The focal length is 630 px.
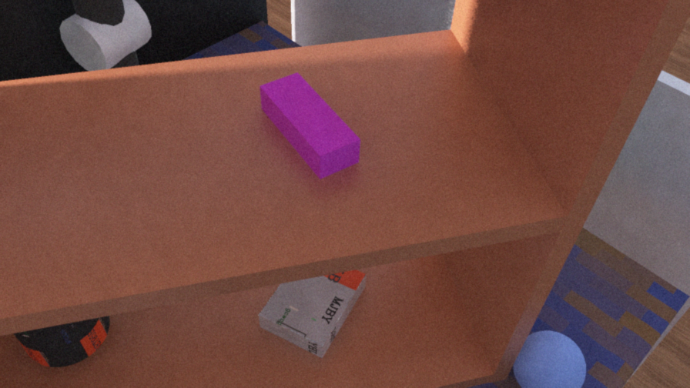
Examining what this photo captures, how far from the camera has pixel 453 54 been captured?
0.554 metres

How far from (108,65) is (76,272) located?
1.449ft

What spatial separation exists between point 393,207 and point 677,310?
436mm

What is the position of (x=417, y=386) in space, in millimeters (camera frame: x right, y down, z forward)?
(70, 184, 602)

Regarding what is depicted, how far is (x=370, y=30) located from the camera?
0.980 metres

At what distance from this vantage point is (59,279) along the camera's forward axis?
0.385 m

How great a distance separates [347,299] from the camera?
24.93 inches

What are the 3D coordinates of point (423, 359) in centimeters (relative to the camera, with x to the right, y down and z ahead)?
(7.7, 16.3, 62.1)

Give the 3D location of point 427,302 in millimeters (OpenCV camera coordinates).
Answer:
(87, 115, 664)

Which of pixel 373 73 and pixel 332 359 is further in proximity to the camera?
pixel 332 359

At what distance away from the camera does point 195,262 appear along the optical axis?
0.396m

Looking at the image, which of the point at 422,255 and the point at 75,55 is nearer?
the point at 422,255

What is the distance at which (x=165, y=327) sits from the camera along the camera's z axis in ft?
2.079

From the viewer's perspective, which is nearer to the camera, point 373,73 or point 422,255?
point 422,255

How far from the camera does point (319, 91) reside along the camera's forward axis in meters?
0.514

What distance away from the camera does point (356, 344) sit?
62.9 cm

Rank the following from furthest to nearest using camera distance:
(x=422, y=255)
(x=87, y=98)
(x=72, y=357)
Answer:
(x=72, y=357) → (x=87, y=98) → (x=422, y=255)

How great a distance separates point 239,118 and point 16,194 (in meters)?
0.165

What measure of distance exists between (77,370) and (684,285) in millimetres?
719

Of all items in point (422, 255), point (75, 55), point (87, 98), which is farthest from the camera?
point (75, 55)

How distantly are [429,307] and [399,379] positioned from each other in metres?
0.088

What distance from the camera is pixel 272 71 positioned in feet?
1.736

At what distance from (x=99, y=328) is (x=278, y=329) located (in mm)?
170
